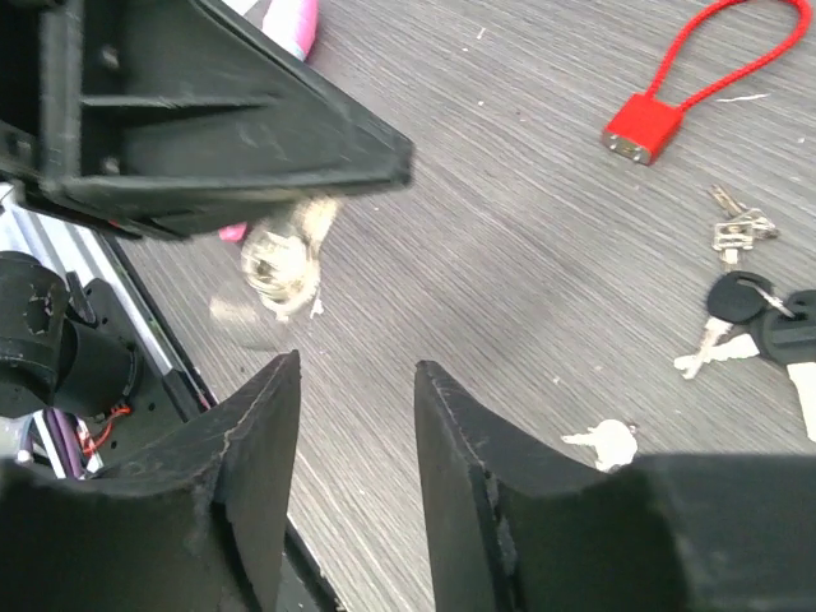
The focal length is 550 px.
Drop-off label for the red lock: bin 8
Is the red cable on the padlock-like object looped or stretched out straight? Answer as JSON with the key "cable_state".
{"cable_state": "looped"}

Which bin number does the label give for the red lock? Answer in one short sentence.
The label gives bin 8 for the red lock.

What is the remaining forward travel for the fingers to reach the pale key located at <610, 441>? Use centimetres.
Around 4.6 cm forward.

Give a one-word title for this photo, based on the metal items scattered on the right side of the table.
Keys

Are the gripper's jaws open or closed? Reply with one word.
Open

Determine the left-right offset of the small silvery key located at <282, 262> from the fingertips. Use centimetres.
Around 1.8 cm left.

